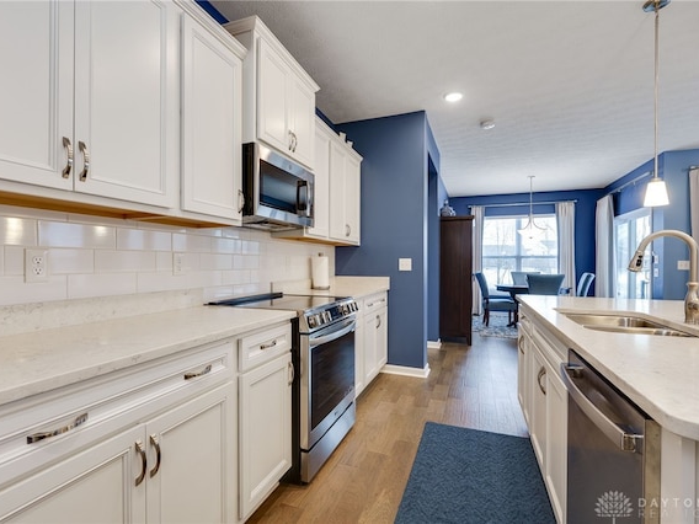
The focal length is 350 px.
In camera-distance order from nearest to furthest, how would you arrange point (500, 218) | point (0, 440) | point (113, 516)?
point (0, 440) → point (113, 516) → point (500, 218)

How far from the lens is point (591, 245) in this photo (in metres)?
7.15

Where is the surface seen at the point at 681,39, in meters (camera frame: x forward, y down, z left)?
(2.37, -1.47, -2.19)

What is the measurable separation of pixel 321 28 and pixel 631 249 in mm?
6657

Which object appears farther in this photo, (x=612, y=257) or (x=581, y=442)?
(x=612, y=257)

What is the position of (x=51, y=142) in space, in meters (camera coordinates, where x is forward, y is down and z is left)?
(1.01, -0.36, 0.89)

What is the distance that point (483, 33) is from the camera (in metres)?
2.28

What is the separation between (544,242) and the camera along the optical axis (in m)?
7.52

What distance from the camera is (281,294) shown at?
8.48 ft

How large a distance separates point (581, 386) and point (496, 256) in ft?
23.8

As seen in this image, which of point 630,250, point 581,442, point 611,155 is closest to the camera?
point 581,442

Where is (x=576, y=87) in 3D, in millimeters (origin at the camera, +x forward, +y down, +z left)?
(3015, -1476, -1920)

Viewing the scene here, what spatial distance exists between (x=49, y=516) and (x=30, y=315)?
0.70m

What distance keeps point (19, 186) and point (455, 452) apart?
2.38 meters

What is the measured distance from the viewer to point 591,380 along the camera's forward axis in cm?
103

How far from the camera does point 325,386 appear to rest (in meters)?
1.93

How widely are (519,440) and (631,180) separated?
535 centimetres

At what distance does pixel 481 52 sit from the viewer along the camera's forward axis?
2.48m

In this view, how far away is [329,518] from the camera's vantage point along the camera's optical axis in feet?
5.08

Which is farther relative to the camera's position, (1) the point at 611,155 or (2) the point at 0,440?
(1) the point at 611,155

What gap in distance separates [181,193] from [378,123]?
8.59 feet

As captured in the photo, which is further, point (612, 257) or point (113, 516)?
point (612, 257)

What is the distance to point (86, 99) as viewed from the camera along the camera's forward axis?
1.10 metres
